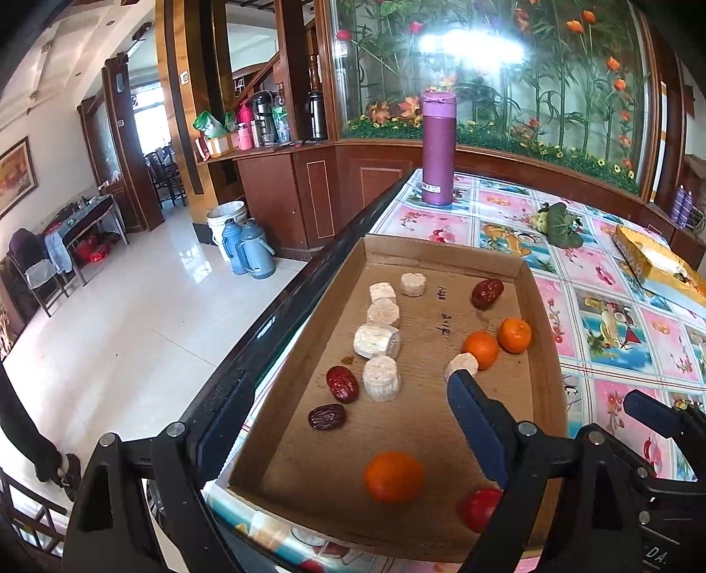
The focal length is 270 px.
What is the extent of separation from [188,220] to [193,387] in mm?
2336

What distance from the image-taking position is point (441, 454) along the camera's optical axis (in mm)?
159

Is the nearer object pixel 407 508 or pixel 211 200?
pixel 407 508

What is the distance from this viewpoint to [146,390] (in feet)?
3.317

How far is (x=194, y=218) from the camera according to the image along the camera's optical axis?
1.954 metres

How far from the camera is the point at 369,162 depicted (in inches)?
50.67

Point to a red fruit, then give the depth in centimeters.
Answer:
(479,509), 10.9 centimeters

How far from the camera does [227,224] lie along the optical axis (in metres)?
1.500

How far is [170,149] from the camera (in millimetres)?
2957

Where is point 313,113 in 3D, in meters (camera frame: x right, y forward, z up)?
(-0.217, 1.275, 1.037)

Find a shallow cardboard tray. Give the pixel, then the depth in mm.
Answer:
(545, 353), 185 mm

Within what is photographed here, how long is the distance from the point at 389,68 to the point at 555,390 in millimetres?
1446

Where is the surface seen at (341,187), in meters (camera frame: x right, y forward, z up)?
(-0.059, 1.450, 0.619)

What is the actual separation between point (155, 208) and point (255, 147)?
88.43 inches

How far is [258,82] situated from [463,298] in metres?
1.986

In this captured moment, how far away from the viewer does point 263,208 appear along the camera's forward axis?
156.3 cm

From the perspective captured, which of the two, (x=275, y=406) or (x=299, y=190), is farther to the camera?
(x=299, y=190)

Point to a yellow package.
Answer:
(658, 260)

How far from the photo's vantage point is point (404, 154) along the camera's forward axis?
118.9 centimetres

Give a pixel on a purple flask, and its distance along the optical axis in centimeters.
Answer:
(437, 150), 41.4 centimeters
